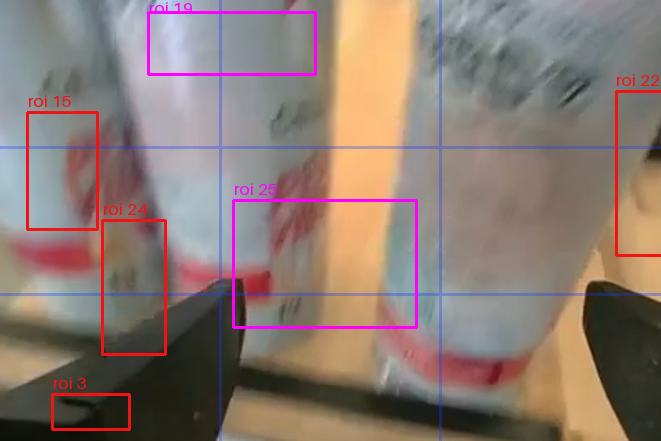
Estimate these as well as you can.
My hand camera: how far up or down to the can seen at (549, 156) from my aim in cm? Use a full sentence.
Relative to where the jaws point in the wrist view, the can seen at (549, 156) is 2.7 centimetres up.
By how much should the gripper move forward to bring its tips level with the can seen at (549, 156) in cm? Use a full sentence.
The forward distance from the fingertips along the gripper's pointing direction to the can seen at (549, 156) is 1.4 centimetres.
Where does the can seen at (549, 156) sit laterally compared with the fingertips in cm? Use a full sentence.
To be in line with the can seen at (549, 156), the fingertips should slide 2.8 centimetres to the right.
